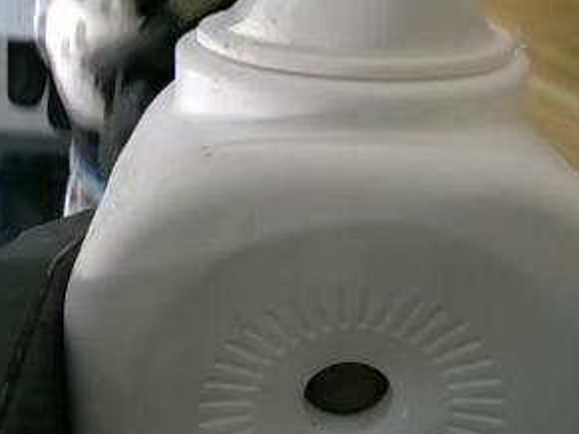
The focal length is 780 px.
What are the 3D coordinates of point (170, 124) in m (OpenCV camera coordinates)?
(-0.012, -0.009, 0.079)

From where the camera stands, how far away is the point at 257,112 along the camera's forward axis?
0.073 m

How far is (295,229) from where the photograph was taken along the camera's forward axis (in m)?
0.069

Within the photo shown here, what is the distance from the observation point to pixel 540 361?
0.249 ft

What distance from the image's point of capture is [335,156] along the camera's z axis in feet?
0.226

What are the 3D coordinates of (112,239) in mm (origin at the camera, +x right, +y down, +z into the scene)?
(-16, 2, 71)

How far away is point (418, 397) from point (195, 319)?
0.080 feet

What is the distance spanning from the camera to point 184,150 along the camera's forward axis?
0.072 m

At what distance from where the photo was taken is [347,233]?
7.0cm

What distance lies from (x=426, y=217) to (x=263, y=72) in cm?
2.0

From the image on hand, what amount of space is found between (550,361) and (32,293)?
0.164ft

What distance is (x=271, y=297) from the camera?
0.073 metres

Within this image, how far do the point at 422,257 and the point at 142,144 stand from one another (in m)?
0.031

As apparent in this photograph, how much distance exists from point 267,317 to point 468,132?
2.6cm

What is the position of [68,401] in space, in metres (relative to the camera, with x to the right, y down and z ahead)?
(-0.022, 0.018, 0.079)

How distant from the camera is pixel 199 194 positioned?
0.224 feet

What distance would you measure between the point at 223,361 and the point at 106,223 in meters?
0.017

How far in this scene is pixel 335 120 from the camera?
7.1 cm
